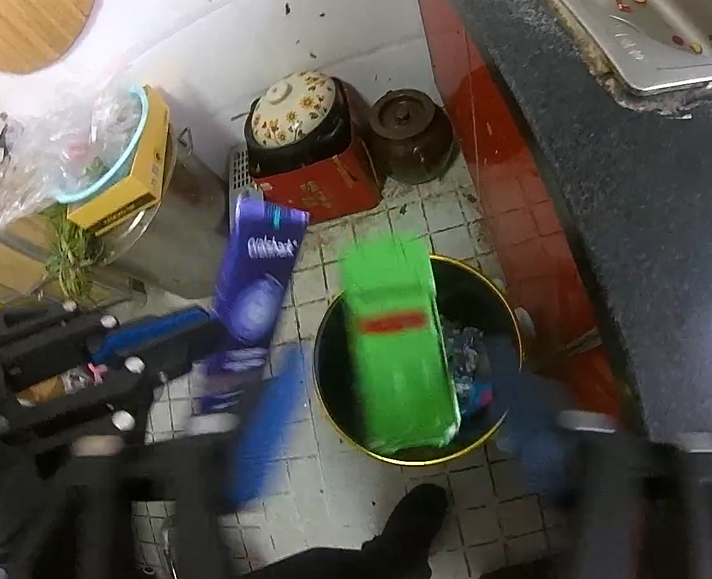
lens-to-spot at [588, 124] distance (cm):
17.4
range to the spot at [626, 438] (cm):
7.1
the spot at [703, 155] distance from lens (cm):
14.6
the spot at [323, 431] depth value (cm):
94.9
